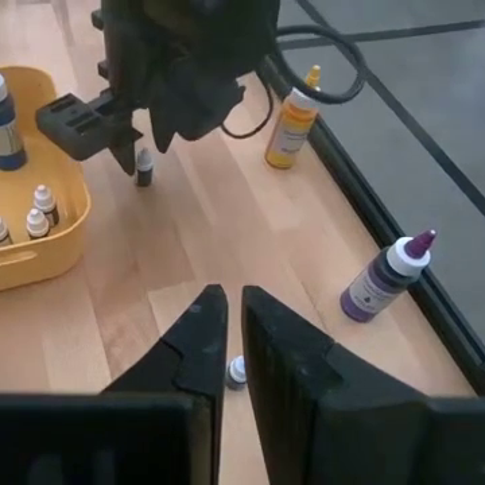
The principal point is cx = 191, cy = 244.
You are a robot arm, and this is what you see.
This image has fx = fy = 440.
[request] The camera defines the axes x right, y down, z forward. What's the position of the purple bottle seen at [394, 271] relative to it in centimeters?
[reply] (15.6, 2.2, 33.1)
